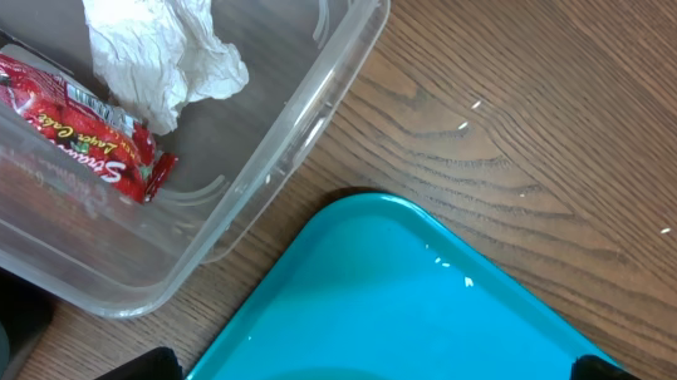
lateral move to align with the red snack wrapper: left by 135 mm
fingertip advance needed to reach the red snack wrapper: 121 mm
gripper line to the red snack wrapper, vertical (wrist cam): up by 31 mm
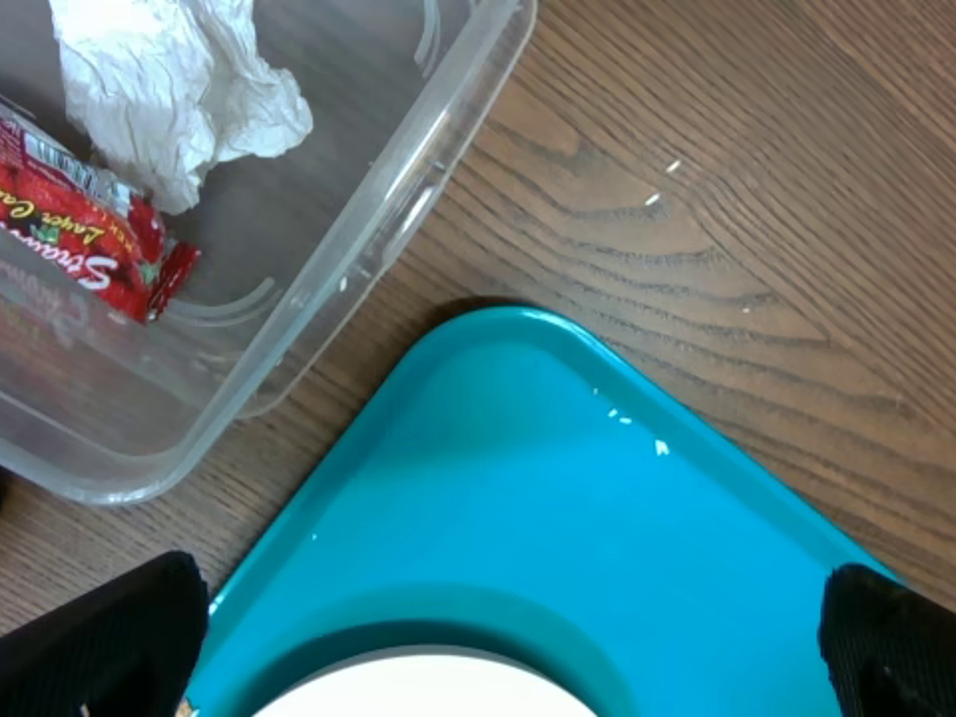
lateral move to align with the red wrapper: left by 136 mm
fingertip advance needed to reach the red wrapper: 121 mm
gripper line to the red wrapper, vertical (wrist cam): up by 31 mm
